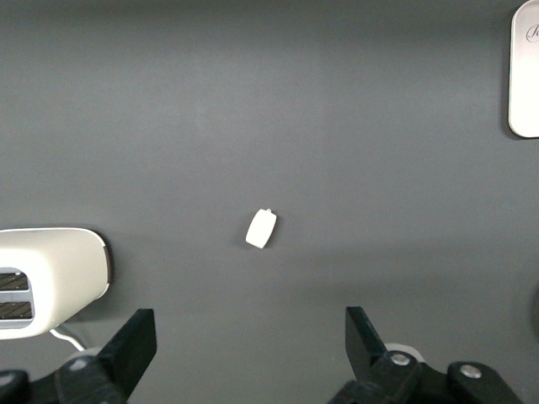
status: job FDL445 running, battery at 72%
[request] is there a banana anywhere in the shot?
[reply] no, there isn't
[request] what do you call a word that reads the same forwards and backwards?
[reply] a palindrome
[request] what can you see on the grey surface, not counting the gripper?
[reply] a toaster with a cord, a small white object, a white rounded-corner item at the edge
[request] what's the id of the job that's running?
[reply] the running job is FDL445.
[request] What distance along the pointing axis separates the jaws from the white toaster at (50, 279) (millimetres)?
[reply] 276
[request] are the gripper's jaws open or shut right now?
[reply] open
[request] If I wanted my jaws lined up with the white toaster at (50, 279), how far would I slide sideways (millimetres)? Positive means right.
[reply] -295
